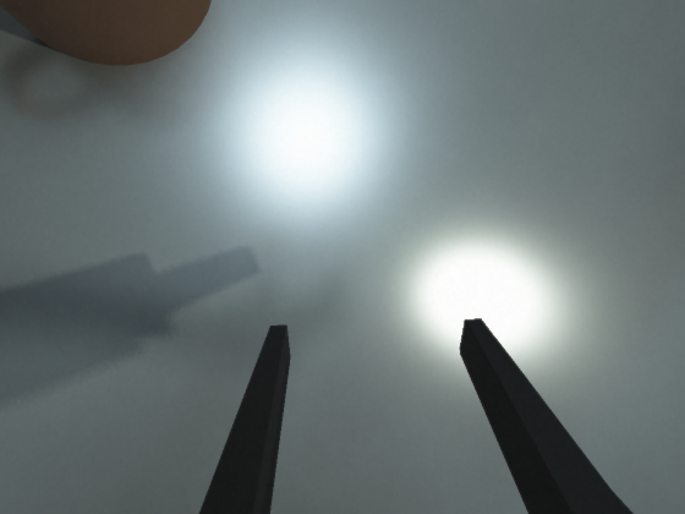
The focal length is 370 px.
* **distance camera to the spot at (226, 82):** 0.168m
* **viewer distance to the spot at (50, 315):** 0.159m
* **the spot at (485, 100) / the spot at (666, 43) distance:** 0.129m
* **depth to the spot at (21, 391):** 0.159m
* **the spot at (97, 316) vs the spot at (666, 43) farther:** the spot at (666, 43)
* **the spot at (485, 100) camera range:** 0.193m
